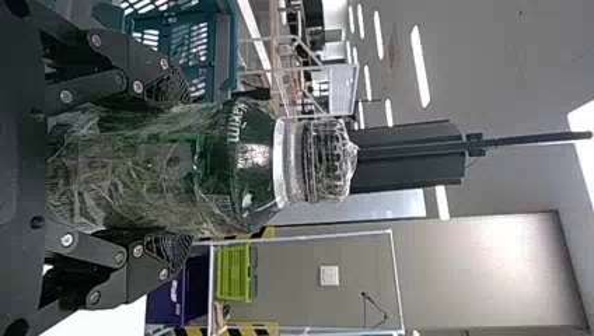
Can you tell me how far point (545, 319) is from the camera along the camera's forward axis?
1.841 m

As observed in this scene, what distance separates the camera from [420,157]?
4.792ft

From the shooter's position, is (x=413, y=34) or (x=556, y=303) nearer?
(x=556, y=303)

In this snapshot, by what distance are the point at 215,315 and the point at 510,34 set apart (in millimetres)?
3195

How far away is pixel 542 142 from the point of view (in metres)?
1.339

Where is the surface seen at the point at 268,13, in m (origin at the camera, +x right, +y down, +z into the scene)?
(-0.655, -3.021, 5.957)

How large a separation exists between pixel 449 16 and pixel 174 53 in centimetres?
411.3

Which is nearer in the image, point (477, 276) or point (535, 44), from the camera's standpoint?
point (477, 276)

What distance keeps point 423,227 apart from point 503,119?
1413 mm

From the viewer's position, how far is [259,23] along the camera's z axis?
5537 mm

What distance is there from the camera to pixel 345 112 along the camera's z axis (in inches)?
99.16

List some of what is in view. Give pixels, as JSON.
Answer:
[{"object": "green bottle", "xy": [238, 168]}]

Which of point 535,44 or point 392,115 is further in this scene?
point 392,115

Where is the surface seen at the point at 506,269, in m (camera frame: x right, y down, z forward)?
(1.317, 0.662, 1.938)

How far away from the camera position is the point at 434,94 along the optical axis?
410.0cm

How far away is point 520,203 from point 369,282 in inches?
56.63

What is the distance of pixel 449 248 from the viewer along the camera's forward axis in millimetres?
2006

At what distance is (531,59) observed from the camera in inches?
93.32
